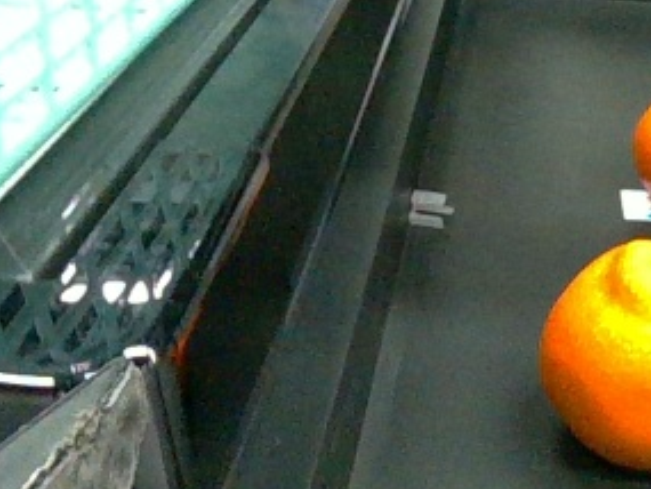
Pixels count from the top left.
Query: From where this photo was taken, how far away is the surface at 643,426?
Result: 13.6 in
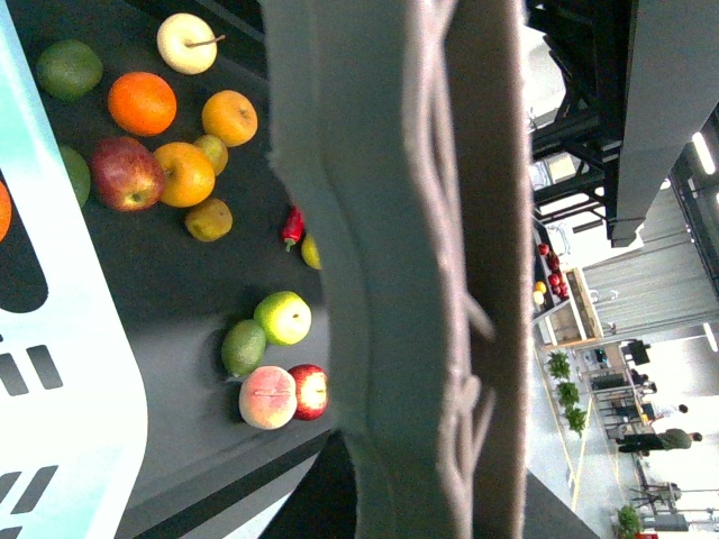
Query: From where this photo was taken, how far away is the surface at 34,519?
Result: 7.5 in
